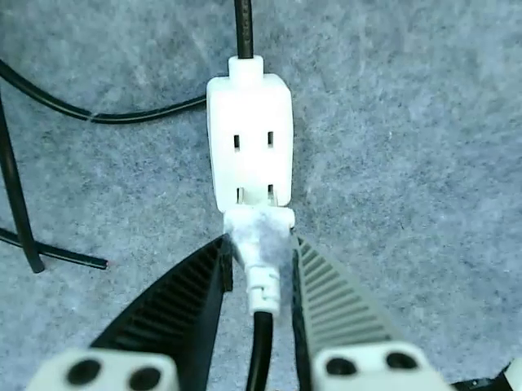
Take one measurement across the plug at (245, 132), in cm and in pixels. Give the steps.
True span ≈ 3.2 cm
Edge pixels: (207, 135), (293, 130)
Apparent span = √((293 - 207)² + (135 - 130)²) = 86 px
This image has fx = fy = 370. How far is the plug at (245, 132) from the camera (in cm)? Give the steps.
Depth = focal length · true span / apparent span = 370 · 3.2 / 86 = 13.8 cm
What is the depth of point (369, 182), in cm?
16.2
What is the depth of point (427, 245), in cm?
18.0
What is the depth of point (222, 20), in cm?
13.1
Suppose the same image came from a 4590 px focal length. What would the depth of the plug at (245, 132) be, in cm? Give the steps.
Depth = focal length · true span / apparent span = 4590 · 3.2 / 86 = 170.8 cm
